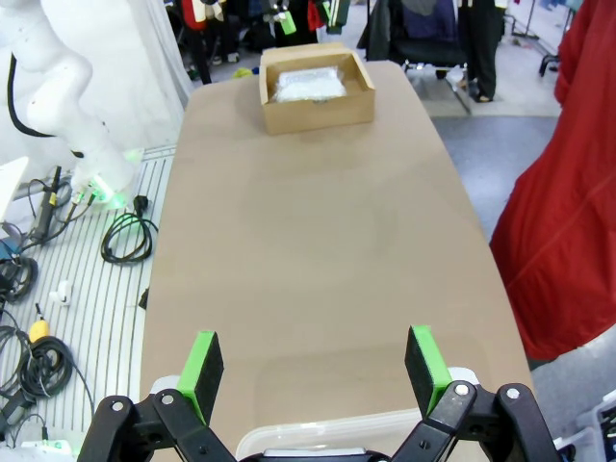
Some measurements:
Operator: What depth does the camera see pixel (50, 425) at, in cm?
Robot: 54.2 cm
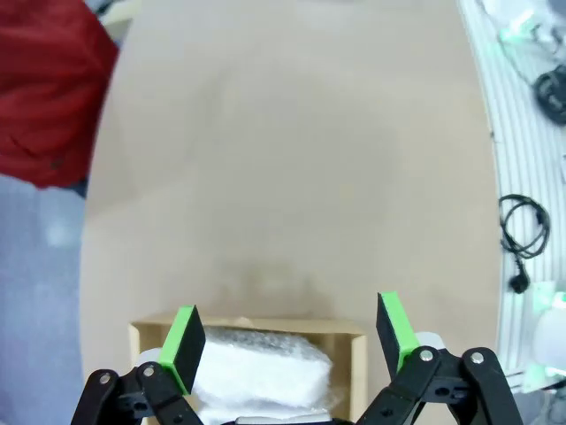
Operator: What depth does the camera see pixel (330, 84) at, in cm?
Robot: 42.5 cm
